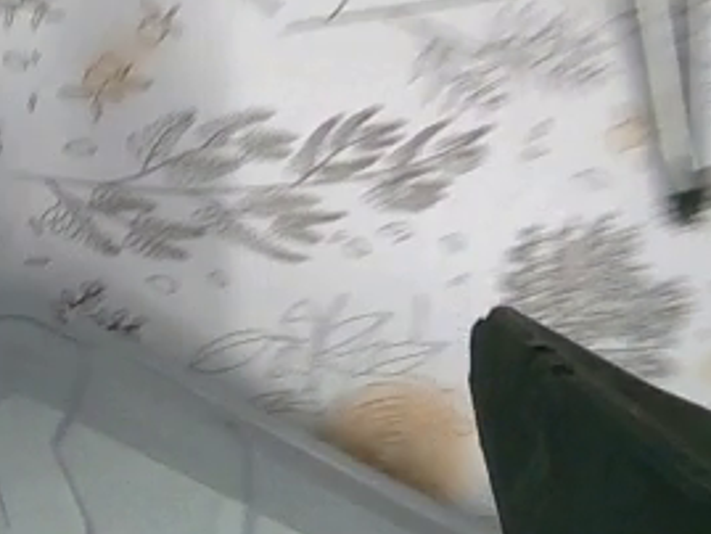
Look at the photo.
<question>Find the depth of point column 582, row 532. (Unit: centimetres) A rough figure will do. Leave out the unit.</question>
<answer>12</answer>
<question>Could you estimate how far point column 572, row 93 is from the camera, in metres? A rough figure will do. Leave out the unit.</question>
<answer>0.26</answer>
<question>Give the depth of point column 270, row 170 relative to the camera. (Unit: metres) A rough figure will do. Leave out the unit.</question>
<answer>0.24</answer>
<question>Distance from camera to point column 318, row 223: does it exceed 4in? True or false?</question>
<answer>true</answer>
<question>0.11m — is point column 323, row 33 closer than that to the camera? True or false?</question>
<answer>false</answer>
